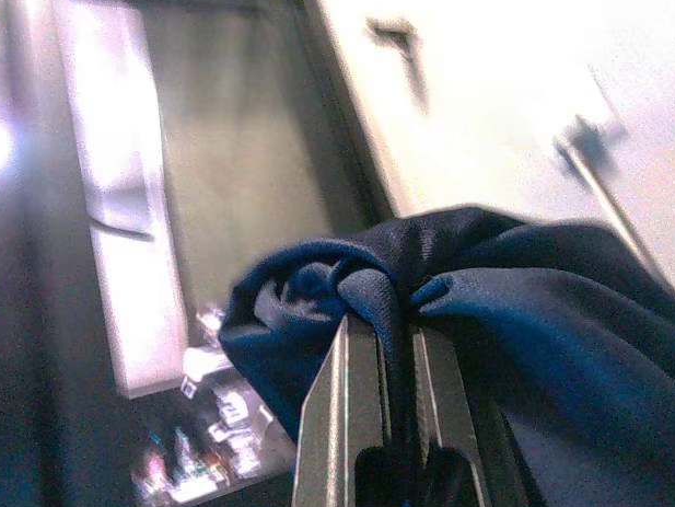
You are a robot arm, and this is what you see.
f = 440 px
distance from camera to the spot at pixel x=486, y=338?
84 millimetres

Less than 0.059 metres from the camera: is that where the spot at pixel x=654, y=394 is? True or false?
false

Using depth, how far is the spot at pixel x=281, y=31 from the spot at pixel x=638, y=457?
991 millimetres

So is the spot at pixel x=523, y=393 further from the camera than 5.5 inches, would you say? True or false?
false

